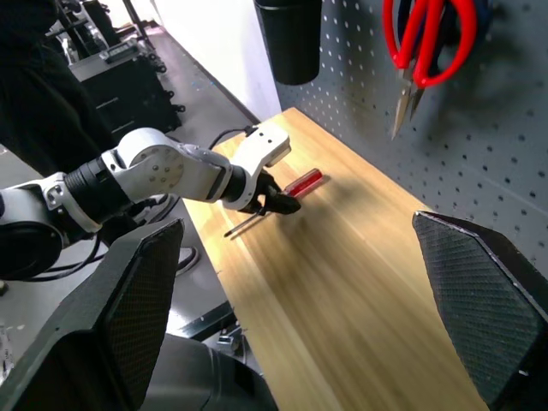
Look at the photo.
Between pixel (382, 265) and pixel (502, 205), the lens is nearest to pixel (502, 205).
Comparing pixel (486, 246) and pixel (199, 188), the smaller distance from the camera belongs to pixel (486, 246).
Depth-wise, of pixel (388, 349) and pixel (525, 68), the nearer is pixel (525, 68).
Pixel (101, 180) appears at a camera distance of 12.3 inches.
